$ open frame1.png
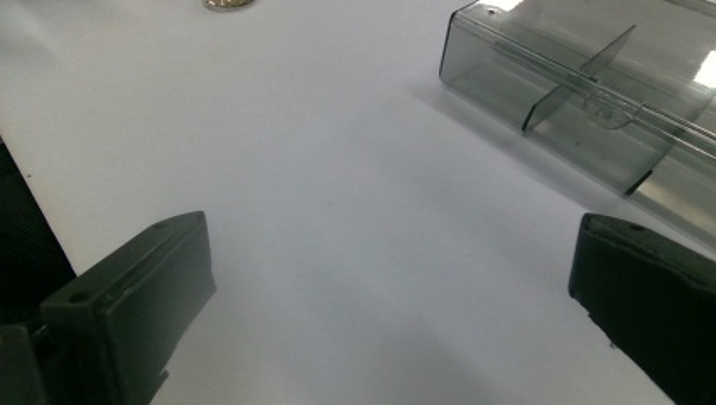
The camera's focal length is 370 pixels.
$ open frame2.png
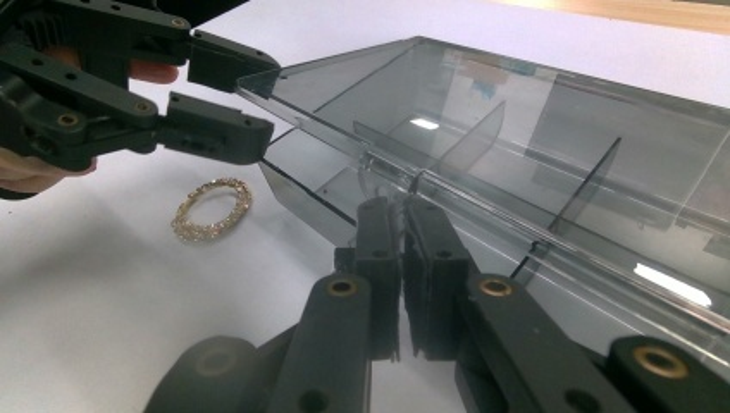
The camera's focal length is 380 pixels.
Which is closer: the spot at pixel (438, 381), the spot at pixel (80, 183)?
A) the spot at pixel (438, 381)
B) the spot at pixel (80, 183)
A
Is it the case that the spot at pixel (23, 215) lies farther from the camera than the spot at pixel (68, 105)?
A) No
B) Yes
B
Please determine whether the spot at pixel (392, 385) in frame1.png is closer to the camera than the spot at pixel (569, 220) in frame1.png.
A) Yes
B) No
A
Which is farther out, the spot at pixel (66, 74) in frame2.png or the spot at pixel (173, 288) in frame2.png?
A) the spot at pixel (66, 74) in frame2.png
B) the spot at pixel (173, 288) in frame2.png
B
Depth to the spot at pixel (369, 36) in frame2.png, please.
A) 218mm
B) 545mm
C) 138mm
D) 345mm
D
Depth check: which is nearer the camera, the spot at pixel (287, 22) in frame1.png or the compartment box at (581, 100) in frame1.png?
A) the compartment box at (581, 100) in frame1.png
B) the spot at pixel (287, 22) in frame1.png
A
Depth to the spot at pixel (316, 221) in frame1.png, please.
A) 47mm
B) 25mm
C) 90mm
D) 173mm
D
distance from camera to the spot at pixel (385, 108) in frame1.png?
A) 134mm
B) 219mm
B
